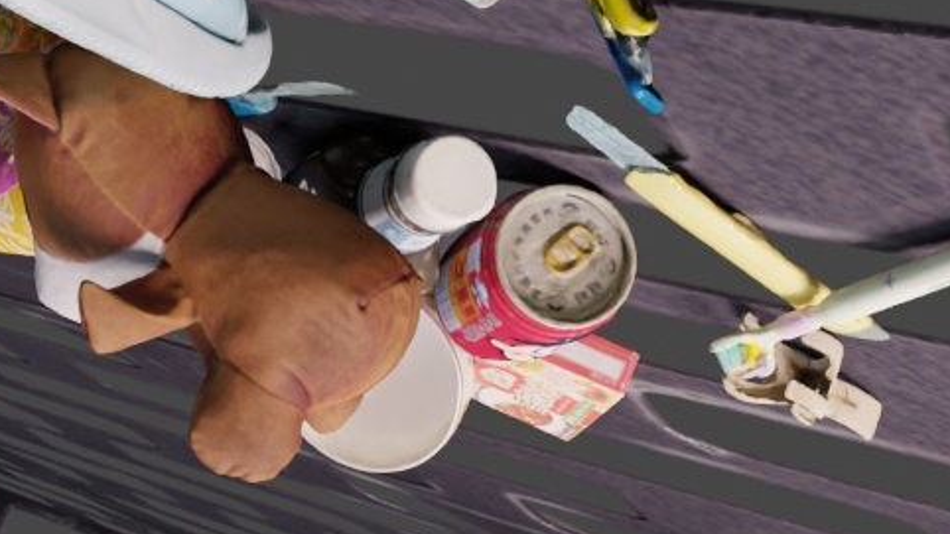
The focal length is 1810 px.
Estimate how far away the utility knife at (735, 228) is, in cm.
70.2
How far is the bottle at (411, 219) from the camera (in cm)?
78.4
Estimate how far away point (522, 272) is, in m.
0.74
